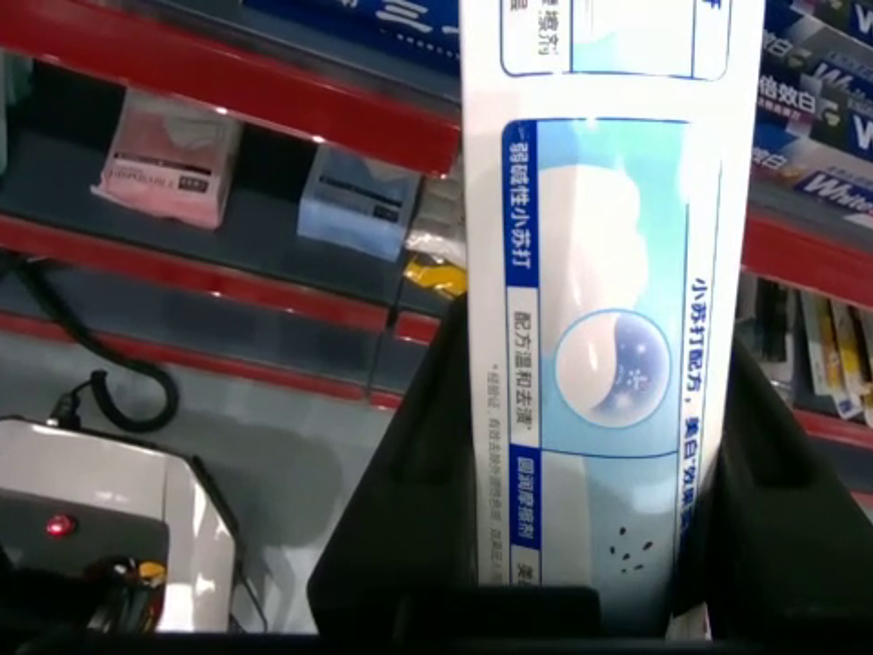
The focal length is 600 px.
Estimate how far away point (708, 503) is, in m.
0.086
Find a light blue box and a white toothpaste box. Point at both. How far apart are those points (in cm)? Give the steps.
Light blue box: at (359, 197), depth ≈ 67.1 cm
White toothpaste box: at (610, 82), depth ≈ 6.8 cm
Difference in the image plane ≈ 22.6 cm
Depth difference = 67.1 - 6.8 = 60.3 cm
Straight-line distance = sqrt(difference in the image plane^2 + depth difference^2) = sqrt(22.6^2 + 60.3^2) = 64.4 cm
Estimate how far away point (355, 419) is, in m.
1.129
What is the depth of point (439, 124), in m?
0.323
